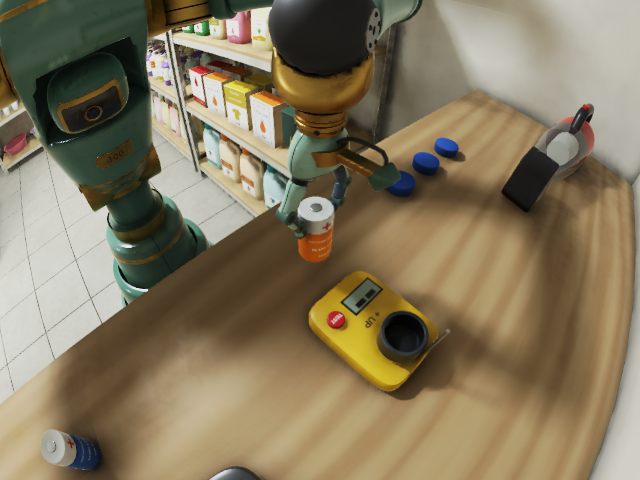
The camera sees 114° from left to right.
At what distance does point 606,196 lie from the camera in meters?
0.51

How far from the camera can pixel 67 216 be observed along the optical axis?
5.010ft

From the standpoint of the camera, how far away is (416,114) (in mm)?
1021

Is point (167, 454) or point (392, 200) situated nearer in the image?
point (167, 454)

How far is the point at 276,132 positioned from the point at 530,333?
98.4 cm

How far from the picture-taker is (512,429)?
0.25 meters

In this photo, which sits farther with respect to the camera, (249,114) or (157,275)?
(249,114)

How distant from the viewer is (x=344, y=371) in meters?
0.29

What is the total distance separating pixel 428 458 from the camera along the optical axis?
237 mm

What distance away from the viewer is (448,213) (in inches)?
17.46

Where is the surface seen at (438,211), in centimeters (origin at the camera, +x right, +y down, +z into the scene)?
(17.3, -4.2, 44.5)

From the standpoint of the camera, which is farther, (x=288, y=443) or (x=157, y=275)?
(x=157, y=275)

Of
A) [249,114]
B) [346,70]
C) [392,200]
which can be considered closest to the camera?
[346,70]

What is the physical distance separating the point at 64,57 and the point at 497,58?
3.141ft

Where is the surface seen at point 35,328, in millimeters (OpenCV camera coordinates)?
(-1351, 420, 1060)

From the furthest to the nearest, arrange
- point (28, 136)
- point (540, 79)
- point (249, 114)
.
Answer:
point (28, 136) → point (249, 114) → point (540, 79)

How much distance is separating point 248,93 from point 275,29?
104.7 centimetres

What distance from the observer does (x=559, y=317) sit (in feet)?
1.08

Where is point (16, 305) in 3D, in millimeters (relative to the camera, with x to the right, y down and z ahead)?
(-1583, 342, 1117)

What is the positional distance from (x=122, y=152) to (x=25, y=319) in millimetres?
1461

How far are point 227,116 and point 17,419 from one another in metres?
1.29

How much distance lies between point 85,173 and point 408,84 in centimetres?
97.6

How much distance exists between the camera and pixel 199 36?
1.03m
